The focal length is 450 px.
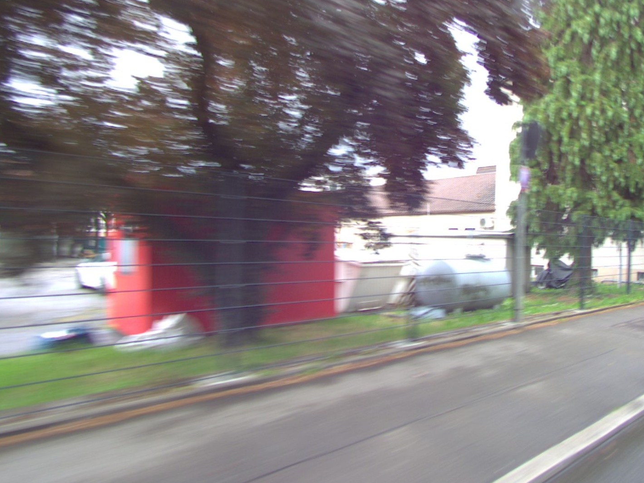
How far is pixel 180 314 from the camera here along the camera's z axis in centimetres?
745

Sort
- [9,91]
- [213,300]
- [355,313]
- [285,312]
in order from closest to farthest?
[9,91], [213,300], [285,312], [355,313]

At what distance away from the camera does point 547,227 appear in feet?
43.8

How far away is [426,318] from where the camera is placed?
29.6 feet

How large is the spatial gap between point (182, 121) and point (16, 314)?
829cm

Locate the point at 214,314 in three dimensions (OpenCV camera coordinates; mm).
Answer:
(-1480, 977, 6416)

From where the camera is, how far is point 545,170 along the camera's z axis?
13157 millimetres

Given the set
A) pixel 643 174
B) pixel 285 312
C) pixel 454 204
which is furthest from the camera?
pixel 454 204

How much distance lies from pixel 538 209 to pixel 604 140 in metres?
2.57

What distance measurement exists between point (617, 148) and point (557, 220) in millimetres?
2565

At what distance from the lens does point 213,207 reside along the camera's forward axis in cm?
543

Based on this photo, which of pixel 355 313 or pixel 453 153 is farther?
pixel 355 313

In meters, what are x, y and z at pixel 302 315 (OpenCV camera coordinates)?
(-0.38, 1.48, 9.36)

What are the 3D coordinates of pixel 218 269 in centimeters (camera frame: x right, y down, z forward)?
(-141, 37, 637)

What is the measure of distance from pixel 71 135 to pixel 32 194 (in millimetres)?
623

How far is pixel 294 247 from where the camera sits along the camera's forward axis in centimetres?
787

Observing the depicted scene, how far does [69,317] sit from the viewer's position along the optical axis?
34.3 ft

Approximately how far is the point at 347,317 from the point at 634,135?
9.01m

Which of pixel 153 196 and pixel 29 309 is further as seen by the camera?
pixel 29 309

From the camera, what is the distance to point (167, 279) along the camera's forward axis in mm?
7765

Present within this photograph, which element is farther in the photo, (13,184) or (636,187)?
(636,187)

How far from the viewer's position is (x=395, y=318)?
9629 mm

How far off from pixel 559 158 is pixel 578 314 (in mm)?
5646
